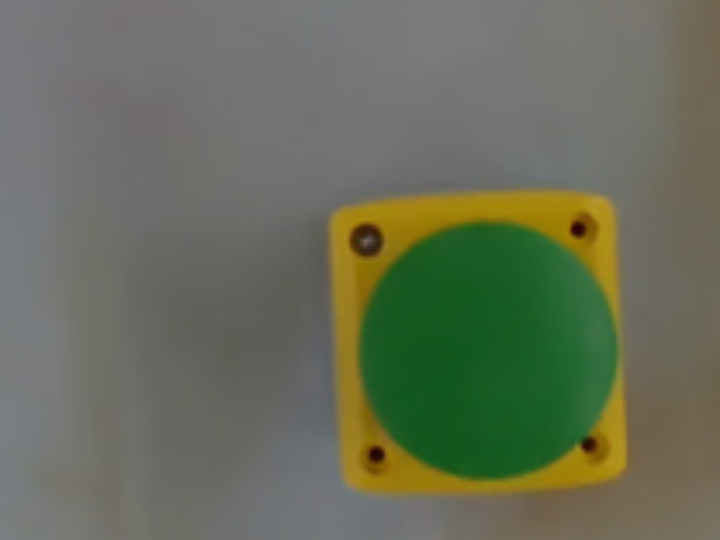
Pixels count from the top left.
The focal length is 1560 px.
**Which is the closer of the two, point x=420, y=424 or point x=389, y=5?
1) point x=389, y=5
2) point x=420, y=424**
2

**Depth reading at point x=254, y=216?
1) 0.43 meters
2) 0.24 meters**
1

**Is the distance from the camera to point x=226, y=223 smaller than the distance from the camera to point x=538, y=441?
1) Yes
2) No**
2

